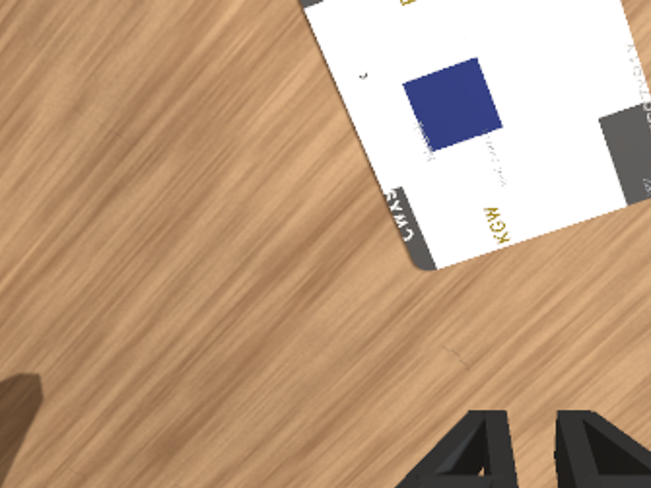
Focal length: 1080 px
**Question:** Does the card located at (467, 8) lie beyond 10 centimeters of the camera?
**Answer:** Yes.

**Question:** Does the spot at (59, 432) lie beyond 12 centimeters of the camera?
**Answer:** Yes.

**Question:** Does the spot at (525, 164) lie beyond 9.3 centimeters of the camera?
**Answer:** Yes.

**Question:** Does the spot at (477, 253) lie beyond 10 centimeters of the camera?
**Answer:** Yes.

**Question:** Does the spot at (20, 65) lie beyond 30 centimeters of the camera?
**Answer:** No.

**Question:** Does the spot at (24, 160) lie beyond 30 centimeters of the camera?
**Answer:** No.

